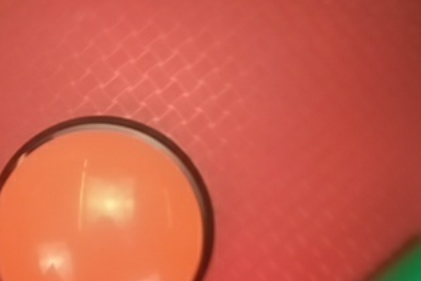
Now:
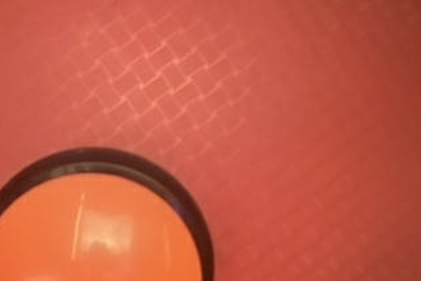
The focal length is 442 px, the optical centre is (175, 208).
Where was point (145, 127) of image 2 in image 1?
[139, 98]
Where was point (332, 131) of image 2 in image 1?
[313, 89]
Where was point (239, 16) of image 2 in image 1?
out of view
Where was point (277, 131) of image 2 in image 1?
[262, 93]
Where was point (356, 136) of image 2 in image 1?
[337, 93]
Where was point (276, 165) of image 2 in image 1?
[264, 125]
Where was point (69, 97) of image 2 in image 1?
[67, 76]
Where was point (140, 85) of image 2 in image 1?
[131, 60]
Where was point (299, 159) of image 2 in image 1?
[285, 117]
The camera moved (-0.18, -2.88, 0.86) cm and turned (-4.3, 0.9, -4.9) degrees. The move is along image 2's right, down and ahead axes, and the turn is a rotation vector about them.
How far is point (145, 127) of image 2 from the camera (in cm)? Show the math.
In image 1: (139, 98)
Lens distortion: small
Without the rotation = (139, 98) rotated by (4.3, -0.9, 4.9) degrees = (142, 59)
Disparity in y = 59 − 127 = -68 px
Pixels from centre = 59 − 208 = -149 px
Depth = (focal length × move down − pixels from centre × move ahead) / disparity = (442 × (-2.88) − (-149) × 0.86) / (-68) = (-1272.96 − (-128.14)) / (-68) = -1144.82 / (-68) = 16.8 cm
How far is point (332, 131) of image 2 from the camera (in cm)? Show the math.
In image 1: (313, 89)
Lens distortion: small
Without the rotation = (313, 89) rotated by (4.3, -0.9, 4.9) degrees = (320, 66)
Disparity in y = 66 − 131 = -65 px
Pixels from centre = 66 − 208 = -142 px
Depth = (focal length × move down − pixels from centre × move ahead) / disparity = (442 × (-2.88) − (-142) × 0.86) / (-65) = (-1272.96 − (-122.12)) / (-65) = -1150.84 / (-65) = 17.7 cm
